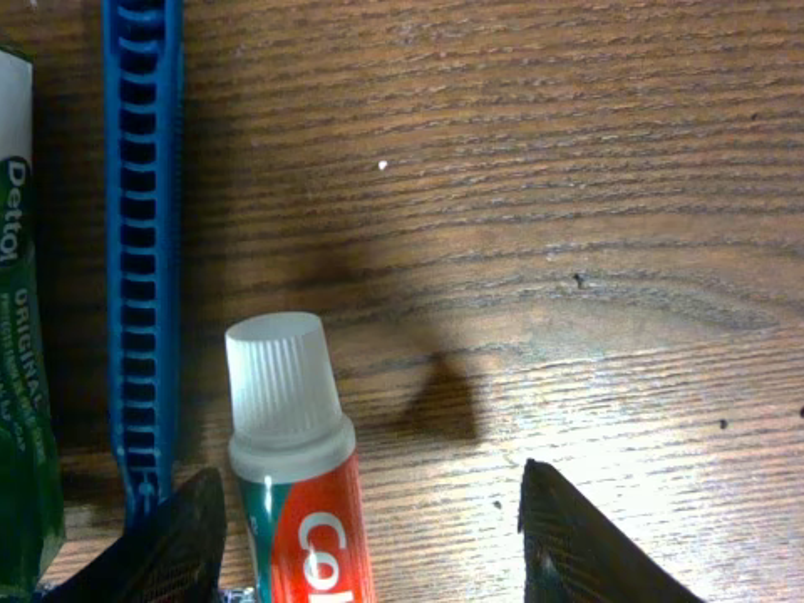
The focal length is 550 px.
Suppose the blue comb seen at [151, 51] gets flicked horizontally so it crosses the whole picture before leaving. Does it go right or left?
Right
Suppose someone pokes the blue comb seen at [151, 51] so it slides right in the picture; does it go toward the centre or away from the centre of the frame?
Toward the centre
